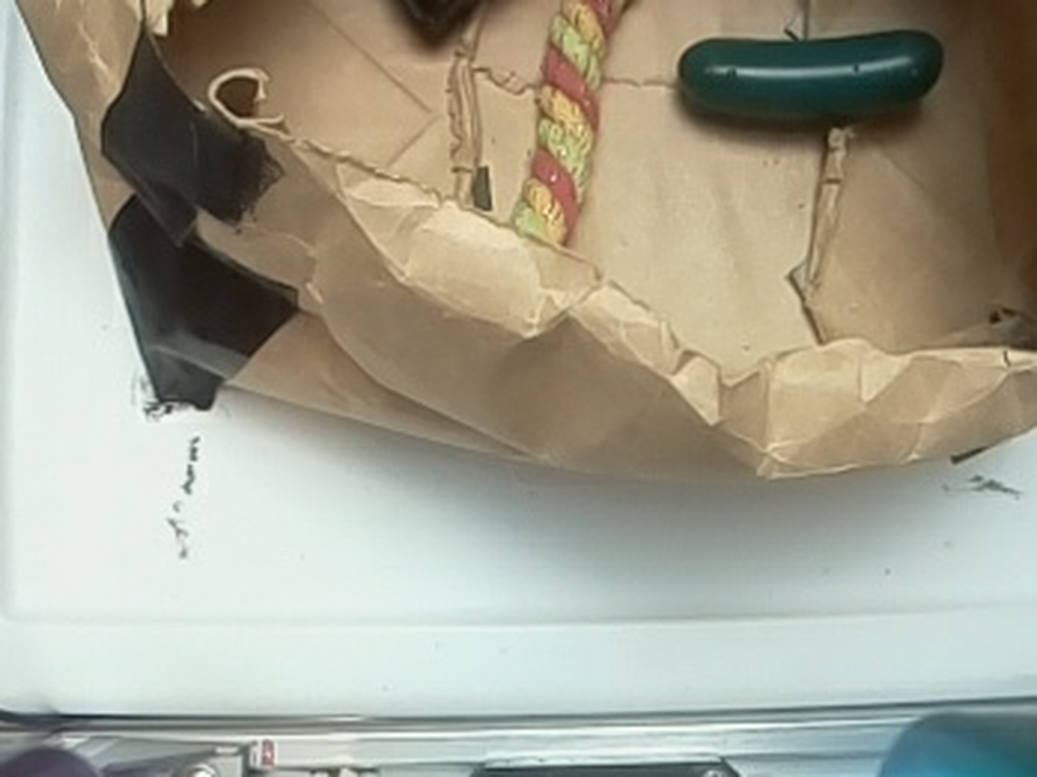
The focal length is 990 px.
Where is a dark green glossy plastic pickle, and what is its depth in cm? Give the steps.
Location: (809, 72)
Opposite edges: (677, 87), (939, 74)
Span in the image = sqrt((939 - 677)^2 + (87 - 74)^2) = 262 px
Physical span: about 7.5 cm
Distance from the camera = focal length * physical span / span in the image = 990 * 7.5 / 262 = 28.3 cm
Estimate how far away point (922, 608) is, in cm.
29.3
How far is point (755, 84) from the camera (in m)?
0.28
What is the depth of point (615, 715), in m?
0.29
